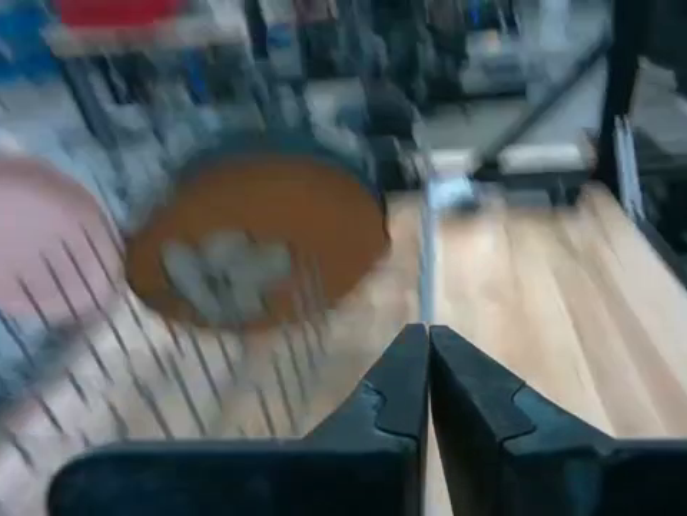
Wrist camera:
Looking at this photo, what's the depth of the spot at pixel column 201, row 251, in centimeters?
Seen from the camera, the spot at pixel column 201, row 251 lies at a depth of 39.6 cm.
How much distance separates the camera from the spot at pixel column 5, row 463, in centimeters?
Relative to the camera, the spot at pixel column 5, row 463 sits at a depth of 41.9 cm.
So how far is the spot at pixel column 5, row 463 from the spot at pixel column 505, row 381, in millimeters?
The 3D distance between the spot at pixel column 5, row 463 and the spot at pixel column 505, row 381 comes to 493 mm.
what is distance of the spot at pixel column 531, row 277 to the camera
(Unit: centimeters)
The depth of the spot at pixel column 531, row 277 is 53.0 cm.
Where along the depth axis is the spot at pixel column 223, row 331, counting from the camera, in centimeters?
The distance between the lens and the spot at pixel column 223, row 331 is 45.0 cm.
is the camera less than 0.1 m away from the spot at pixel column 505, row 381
yes
